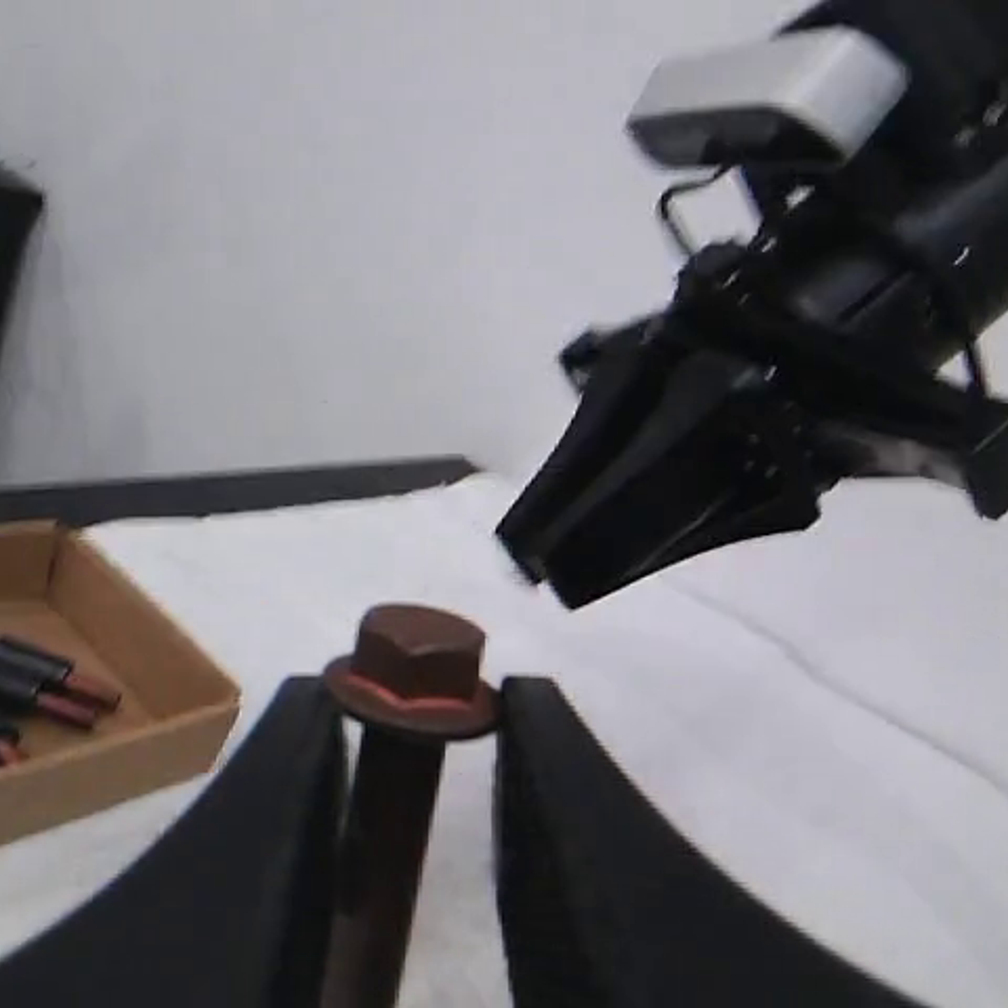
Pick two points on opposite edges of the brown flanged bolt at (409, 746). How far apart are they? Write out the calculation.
Actual span ≈ 3.6 cm
Edges: (408, 942), (411, 606)
Apparent span = sqrt((411 - 408)^2 + (942 - 606)^2) = 336 px
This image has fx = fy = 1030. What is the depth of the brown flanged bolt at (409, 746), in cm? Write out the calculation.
Depth = focal length * actual span / apparent span = 1030 * 3.6 / 336 = 11.0 cm
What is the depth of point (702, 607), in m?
0.84
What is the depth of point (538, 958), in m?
0.09
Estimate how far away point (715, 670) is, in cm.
75.4
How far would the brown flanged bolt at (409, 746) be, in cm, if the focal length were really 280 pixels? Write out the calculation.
Depth = focal length * actual span / apparent span = 280 * 3.6 / 336 = 3.0 cm
